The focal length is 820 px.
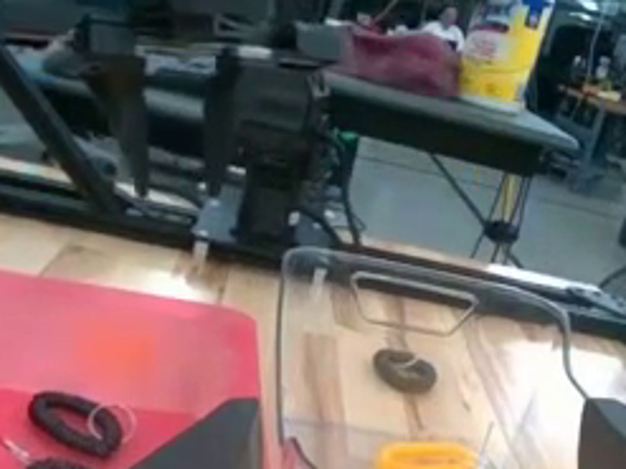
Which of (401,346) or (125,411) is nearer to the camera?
(125,411)

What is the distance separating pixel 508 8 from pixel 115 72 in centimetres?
84.6

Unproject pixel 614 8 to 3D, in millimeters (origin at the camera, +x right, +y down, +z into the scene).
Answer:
(1828, -1359, 4973)

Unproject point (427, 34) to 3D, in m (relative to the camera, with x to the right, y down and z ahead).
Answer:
(0.165, -0.286, 1.197)

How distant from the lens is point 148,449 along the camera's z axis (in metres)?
0.433

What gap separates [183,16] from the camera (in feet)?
1.376

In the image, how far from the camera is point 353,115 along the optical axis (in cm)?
112.5

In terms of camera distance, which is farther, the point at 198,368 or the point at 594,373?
the point at 594,373

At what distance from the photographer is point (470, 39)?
1186mm

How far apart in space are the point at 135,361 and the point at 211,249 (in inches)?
11.50

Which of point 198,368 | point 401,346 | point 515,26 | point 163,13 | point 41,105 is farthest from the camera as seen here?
point 515,26

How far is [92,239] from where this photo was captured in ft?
2.418

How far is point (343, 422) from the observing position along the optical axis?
0.511m

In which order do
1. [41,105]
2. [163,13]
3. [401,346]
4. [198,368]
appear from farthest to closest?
[41,105], [401,346], [198,368], [163,13]

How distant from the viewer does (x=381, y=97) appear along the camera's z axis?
3.690 feet

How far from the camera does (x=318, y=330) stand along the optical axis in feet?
2.121

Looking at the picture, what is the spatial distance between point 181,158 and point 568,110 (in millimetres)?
4403

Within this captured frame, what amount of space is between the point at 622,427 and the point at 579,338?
0.721 metres

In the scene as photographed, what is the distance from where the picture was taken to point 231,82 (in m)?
0.464

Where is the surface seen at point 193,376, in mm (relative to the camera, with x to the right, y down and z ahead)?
(-68, 82, 474)

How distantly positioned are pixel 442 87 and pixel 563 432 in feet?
2.342

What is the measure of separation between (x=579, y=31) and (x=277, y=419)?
4.958 metres
